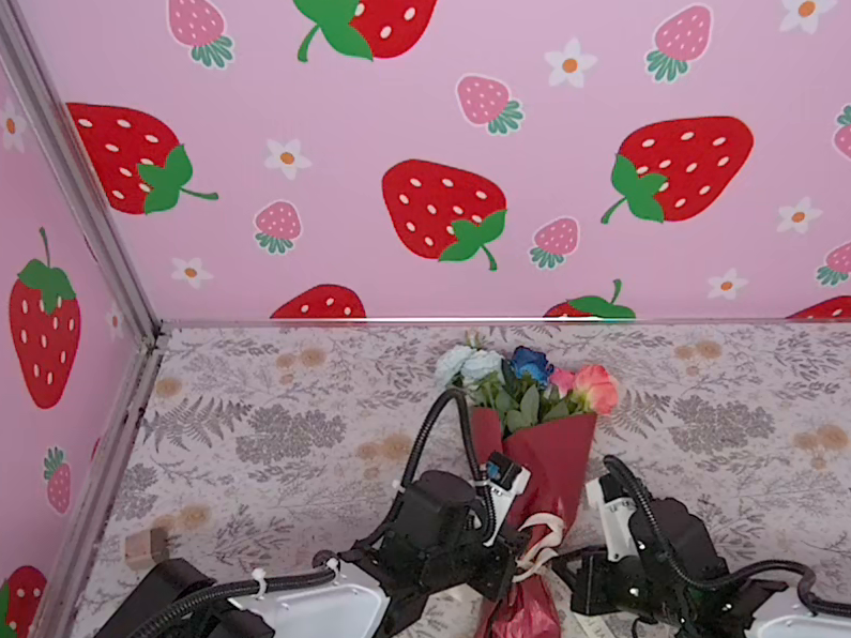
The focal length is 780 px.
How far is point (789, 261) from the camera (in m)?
1.192
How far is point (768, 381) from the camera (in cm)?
117.3
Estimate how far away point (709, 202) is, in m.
1.116
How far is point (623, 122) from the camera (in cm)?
102.3
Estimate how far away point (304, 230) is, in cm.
114.9
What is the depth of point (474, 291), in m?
1.227
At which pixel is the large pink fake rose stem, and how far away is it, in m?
(603, 386), 1.107 m
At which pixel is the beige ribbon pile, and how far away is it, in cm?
(543, 556), 90.4 cm
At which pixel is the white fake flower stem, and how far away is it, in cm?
(472, 365), 110.5 cm
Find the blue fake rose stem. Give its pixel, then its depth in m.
(527, 362), 1.101 m
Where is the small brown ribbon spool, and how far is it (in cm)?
(143, 549), 96.2 cm
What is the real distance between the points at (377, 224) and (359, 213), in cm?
3.0
